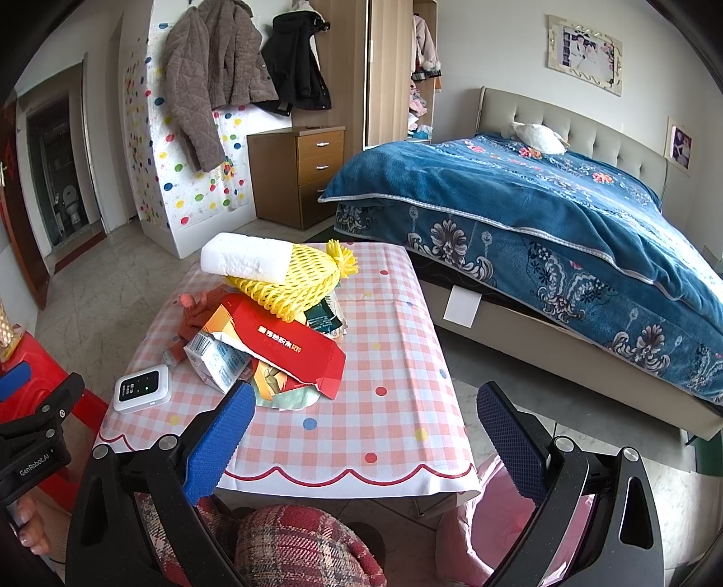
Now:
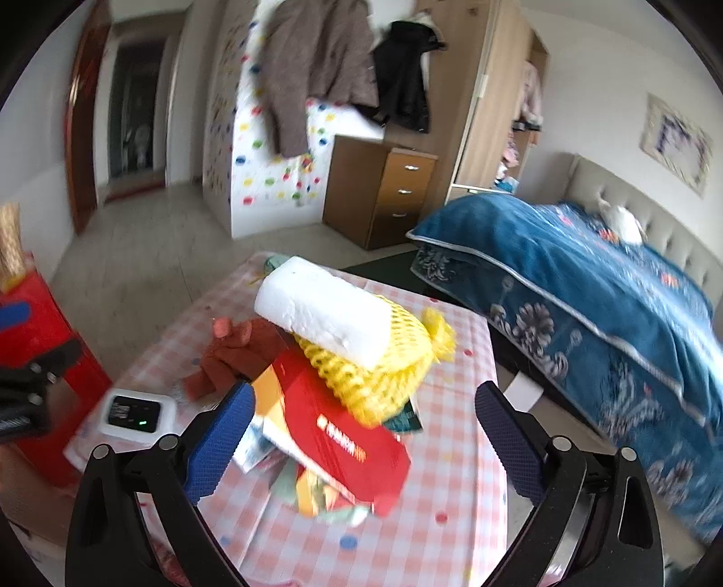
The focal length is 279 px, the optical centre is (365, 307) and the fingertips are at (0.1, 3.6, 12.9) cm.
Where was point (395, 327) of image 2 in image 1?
[302, 259]
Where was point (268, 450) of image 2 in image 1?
[237, 373]
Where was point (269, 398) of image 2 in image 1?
[222, 321]
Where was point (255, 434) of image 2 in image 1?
[221, 353]
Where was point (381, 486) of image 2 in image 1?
[320, 370]
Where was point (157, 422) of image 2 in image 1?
[157, 384]
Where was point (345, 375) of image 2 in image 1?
[266, 291]
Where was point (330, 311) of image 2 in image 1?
[246, 252]
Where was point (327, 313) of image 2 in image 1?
[244, 254]
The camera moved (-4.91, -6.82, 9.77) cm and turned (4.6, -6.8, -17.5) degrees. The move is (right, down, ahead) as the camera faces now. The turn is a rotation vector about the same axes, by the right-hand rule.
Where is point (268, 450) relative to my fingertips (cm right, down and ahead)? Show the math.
In image 1: (237, 373)
Lens distortion: too large to triangulate
Depth by eye ~ 21.1 cm
Right of the camera ~ -8.5 cm
Down from the camera ~ 12.5 cm
Offset = (right, down, depth) - fingertips = (-8.5, 12.5, 21.1) - (0.1, 3.6, 12.9) = (-8.6, 8.9, 8.2) cm
Between the fingers? no
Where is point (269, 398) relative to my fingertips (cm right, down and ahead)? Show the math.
In image 1: (222, 321)
Lens distortion: too large to triangulate
Depth by eye ~ 18.1 cm
Right of the camera ~ -6.8 cm
Down from the camera ~ 6.3 cm
Offset = (right, down, depth) - fingertips = (-6.8, 6.3, 18.1) - (0.1, 3.6, 12.9) = (-6.9, 2.7, 5.2) cm
Between the fingers? no
